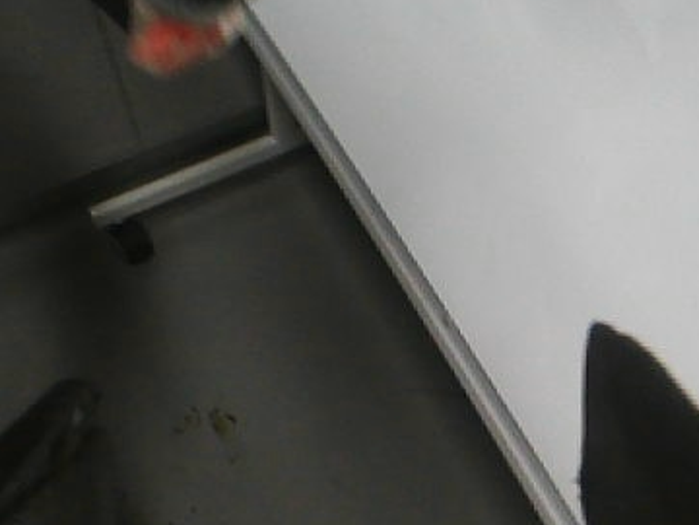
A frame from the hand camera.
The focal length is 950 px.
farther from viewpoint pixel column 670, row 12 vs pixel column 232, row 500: pixel column 232, row 500
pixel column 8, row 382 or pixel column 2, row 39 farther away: pixel column 8, row 382
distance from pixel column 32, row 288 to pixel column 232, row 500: 16.3 inches
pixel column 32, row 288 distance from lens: 52.2 inches
